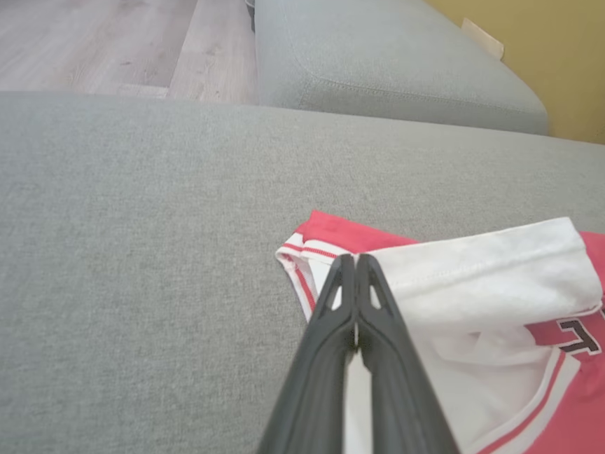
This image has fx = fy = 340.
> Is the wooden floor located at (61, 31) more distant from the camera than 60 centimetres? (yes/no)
Yes
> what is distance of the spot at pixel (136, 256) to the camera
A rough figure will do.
I'd estimate 20 centimetres.
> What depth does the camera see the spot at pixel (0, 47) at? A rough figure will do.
Maybe 116 centimetres.
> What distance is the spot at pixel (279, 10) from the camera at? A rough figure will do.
Depth: 80 centimetres.
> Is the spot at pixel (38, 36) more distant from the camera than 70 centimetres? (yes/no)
Yes
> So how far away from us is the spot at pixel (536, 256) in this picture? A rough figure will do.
Roughly 14 centimetres.
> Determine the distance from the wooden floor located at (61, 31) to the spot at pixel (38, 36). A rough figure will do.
approx 8 centimetres
